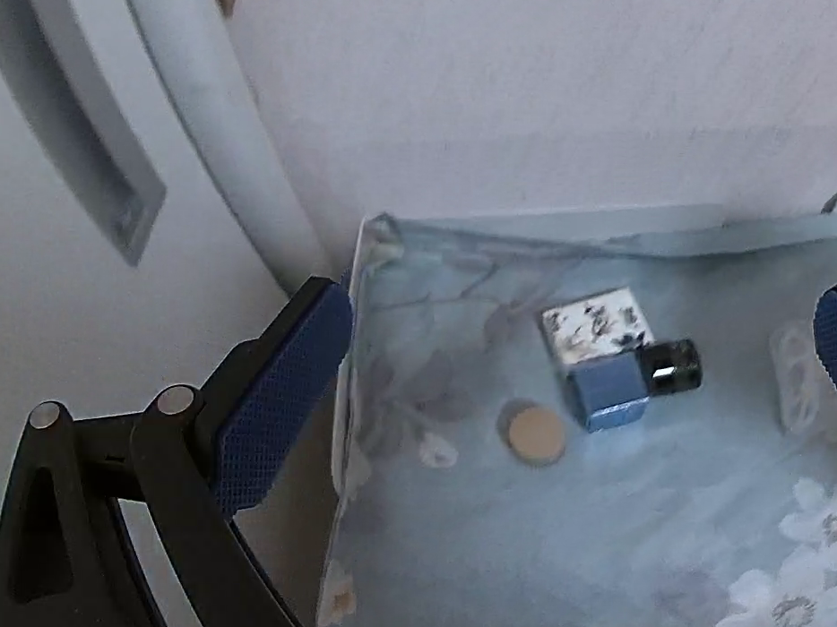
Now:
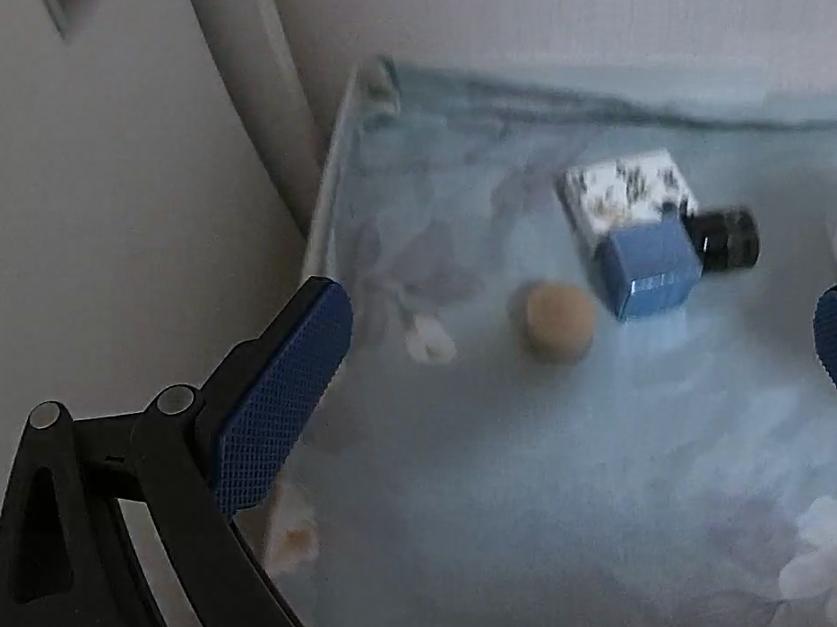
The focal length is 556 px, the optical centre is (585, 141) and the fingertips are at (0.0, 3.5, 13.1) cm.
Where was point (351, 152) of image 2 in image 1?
[365, 294]
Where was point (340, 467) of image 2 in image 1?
[370, 545]
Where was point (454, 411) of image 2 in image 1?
[457, 502]
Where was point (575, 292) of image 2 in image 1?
[551, 410]
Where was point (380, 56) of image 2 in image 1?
[382, 215]
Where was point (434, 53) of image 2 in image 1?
[427, 211]
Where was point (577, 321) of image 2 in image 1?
[552, 434]
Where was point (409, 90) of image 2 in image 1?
[409, 238]
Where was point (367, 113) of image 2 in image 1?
[376, 259]
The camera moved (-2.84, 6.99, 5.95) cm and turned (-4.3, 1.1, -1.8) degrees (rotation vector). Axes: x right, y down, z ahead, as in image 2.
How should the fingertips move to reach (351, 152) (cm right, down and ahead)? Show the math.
In image 1: (365, 294)
Lens distortion: too large to triangulate
Estimated depth ≈ 31.1 cm
Right of the camera ≈ -13.9 cm
Down from the camera ≈ 0.7 cm
From the fingertips = (right, down, depth) - fingertips = (-13.9, 0.7, 31.1) - (0.0, 3.5, 13.1) = (-13.9, -2.8, 18.0) cm
Between the fingers? no
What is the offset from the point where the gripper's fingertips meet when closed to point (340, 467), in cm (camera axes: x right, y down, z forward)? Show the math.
In image 1: (370, 545)
Lens distortion: too large to triangulate
Estimated depth ≈ 20.7 cm
Right of the camera ≈ -11.4 cm
Down from the camera ≈ 15.1 cm
From the fingertips = (right, down, depth) - fingertips = (-11.4, 15.1, 20.7) - (0.0, 3.5, 13.1) = (-11.4, 11.6, 7.6) cm
Between the fingers? no
